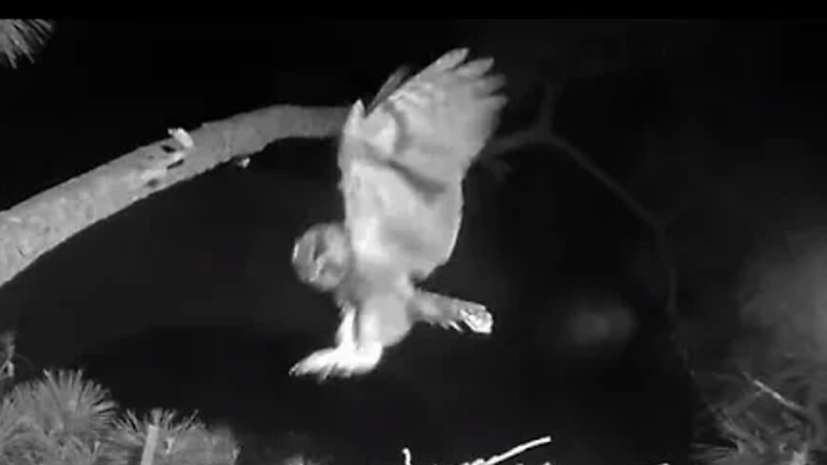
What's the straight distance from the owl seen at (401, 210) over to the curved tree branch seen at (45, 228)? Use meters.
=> about 0.79 m
